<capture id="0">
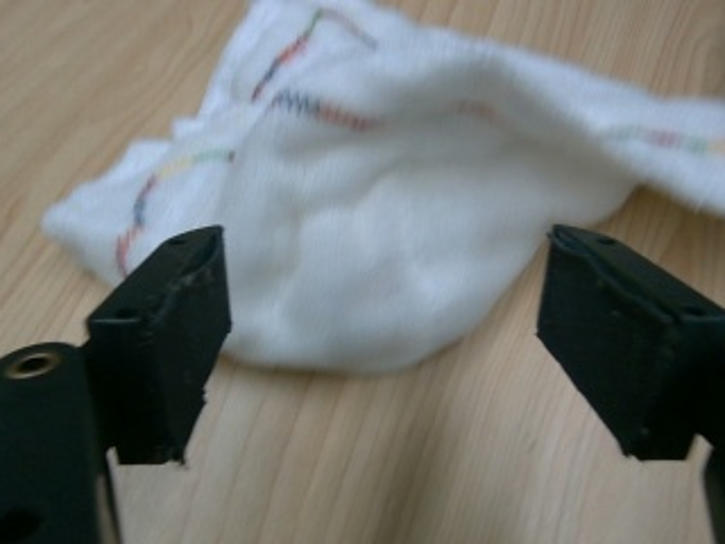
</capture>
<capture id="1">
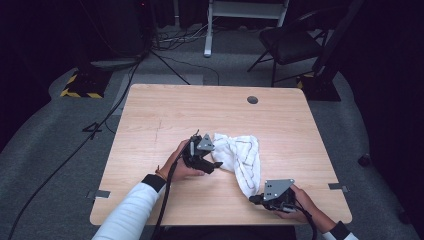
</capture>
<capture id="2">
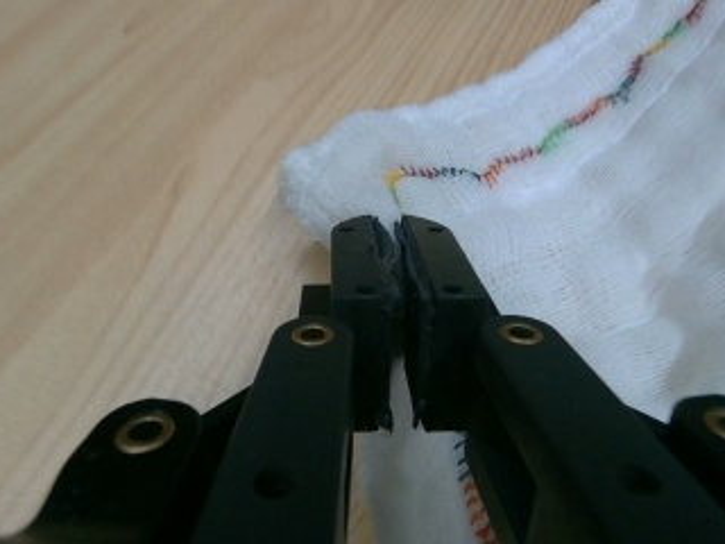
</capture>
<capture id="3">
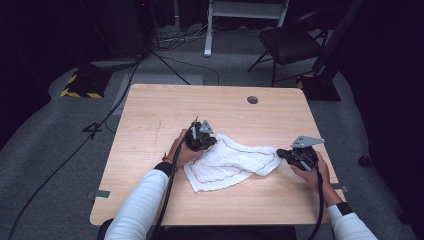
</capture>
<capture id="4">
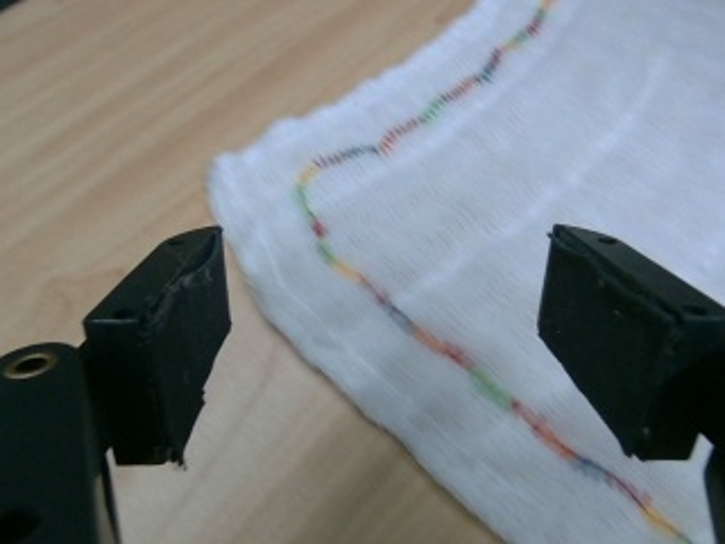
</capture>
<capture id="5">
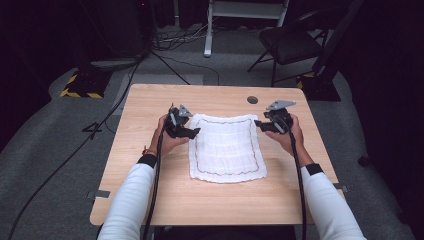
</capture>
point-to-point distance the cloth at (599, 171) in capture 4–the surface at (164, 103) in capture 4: 18 cm
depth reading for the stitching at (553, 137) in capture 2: 13 cm
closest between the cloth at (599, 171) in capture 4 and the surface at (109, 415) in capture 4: The surface at (109, 415) in capture 4
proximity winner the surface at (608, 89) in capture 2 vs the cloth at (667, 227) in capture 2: The cloth at (667, 227) in capture 2
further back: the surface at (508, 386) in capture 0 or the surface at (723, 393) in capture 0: The surface at (508, 386) in capture 0
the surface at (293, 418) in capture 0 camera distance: 15 cm
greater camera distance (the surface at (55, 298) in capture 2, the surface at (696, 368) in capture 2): The surface at (55, 298) in capture 2
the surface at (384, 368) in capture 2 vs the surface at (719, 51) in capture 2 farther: The surface at (719, 51) in capture 2
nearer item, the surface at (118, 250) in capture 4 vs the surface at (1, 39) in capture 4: The surface at (118, 250) in capture 4
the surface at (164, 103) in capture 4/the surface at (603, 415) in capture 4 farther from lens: The surface at (164, 103) in capture 4
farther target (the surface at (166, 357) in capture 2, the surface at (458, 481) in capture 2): The surface at (166, 357) in capture 2
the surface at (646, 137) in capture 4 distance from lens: 19 cm
